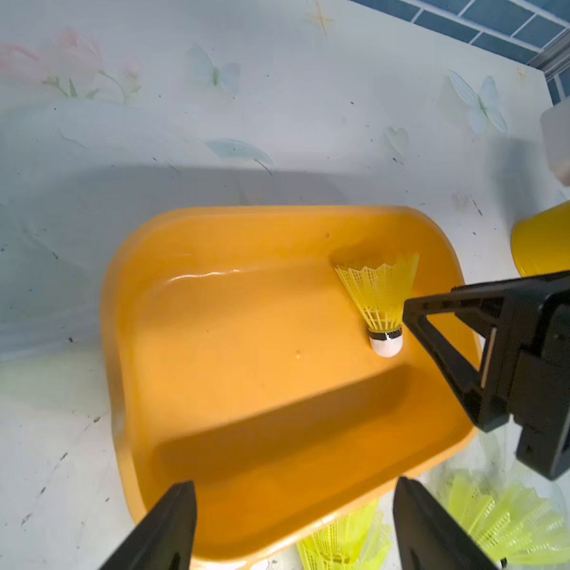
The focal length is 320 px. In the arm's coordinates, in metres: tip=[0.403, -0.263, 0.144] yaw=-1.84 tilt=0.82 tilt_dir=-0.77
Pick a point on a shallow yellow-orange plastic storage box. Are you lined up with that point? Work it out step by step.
Shallow yellow-orange plastic storage box: at (261, 406)
Spot straight below the gripper: (204, 431)
Offset right in the picture ≈ 0.039 m
Offset up in the picture ≈ 0.012 m
Picture right, in the arm's axes = (cos(yaw), sin(yaw)) = (cos(-1.84), sin(-1.84)) = (-0.266, -0.964)
Picture up, in the arm's axes = (-sin(yaw), cos(yaw)) = (0.964, -0.266)
Move = offset right · picture right + offset up · picture up = 0.039 · (-0.266, -0.964) + 0.012 · (0.964, -0.266) = (0.001, -0.041) m
Target = tip + move = (0.403, -0.263) + (0.001, -0.041) = (0.404, -0.304) m
Length of the move = √(0.001² + (-0.041)²) = 0.041 m
Lined up (within 0.02 m)? 0.041 ≥ 0.02, so no
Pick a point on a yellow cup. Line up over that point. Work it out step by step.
Yellow cup: at (562, 240)
Spot straight below the gripper: (204, 431)
Offset right in the picture ≈ 0.369 m
Offset up in the picture ≈ 0.169 m
Picture right, in the arm's axes = (cos(yaw), sin(yaw)) = (cos(-1.84), sin(-1.84)) = (-0.266, -0.964)
Picture up, in the arm's axes = (-sin(yaw), cos(yaw)) = (0.964, -0.266)
Move = offset right · picture right + offset up · picture up = 0.369 · (-0.266, -0.964) + 0.169 · (0.964, -0.266) = (0.065, -0.401) m
Target = tip + move = (0.403, -0.263) + (0.065, -0.401) = (0.468, -0.664) m
Length of the move = √(0.065² + (-0.401)²) = 0.406 m
Lined up to begin with (within 0.02 m)? 0.406 ≥ 0.02, so no
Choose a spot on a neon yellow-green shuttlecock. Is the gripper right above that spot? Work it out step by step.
Neon yellow-green shuttlecock: at (515, 525)
Spot straight below the gripper: (204, 431)
Offset right in the picture ≈ 0.256 m
Offset up in the picture ≈ -0.084 m
Picture right, in the arm's axes = (cos(yaw), sin(yaw)) = (cos(-1.84), sin(-1.84)) = (-0.266, -0.964)
Picture up, in the arm's axes = (-sin(yaw), cos(yaw)) = (0.964, -0.266)
Move = offset right · picture right + offset up · picture up = 0.256 · (-0.266, -0.964) + (-0.084) · (0.964, -0.266) = (-0.149, -0.224) m
Target = tip + move = (0.403, -0.263) + (-0.149, -0.224) = (0.254, -0.487) m
Length of the move = √((-0.149)² + (-0.224)²) = 0.269 m
Lined up (within 0.02 m)? 0.269 ≥ 0.02, so no
